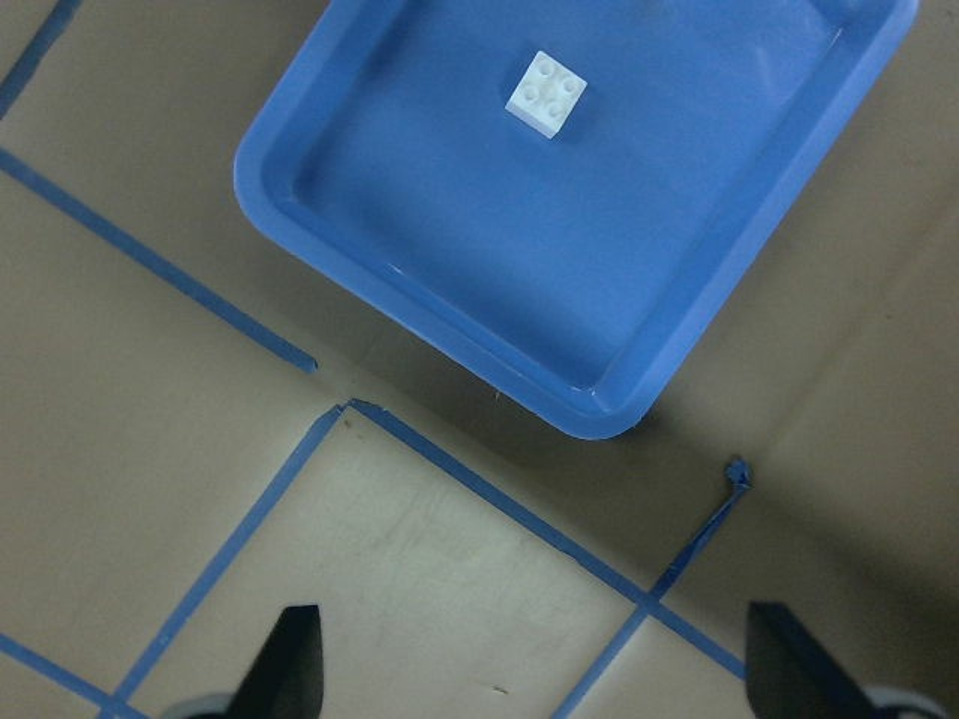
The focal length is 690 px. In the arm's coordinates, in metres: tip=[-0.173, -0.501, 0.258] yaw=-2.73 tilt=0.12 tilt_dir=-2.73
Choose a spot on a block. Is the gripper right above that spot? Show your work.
Block: pixel (544, 98)
Going straight down, the gripper lands at: (454, 409)
Offset right in the image ≈ 0.054 m
Offset up in the image ≈ 0.175 m
Image right, in the arm's axes = (cos(yaw), sin(yaw)) = (cos(-2.73), sin(-2.73)) = (-0.916, -0.400)
Image up, in the arm's axes = (-sin(yaw), cos(yaw)) = (0.400, -0.916)
Move = offset right × image right + offset up × image up = 0.054 × (-0.916, -0.400) + 0.175 × (0.400, -0.916) = (0.021, -0.182) m
New position = tip + move = (-0.173, -0.501) + (0.021, -0.182) = (-0.152, -0.683) m
Length of the move = √(0.021² + (-0.182)²) = 0.183 m
Lined up (within 0.02 m)? 0.183 ≥ 0.02, so no
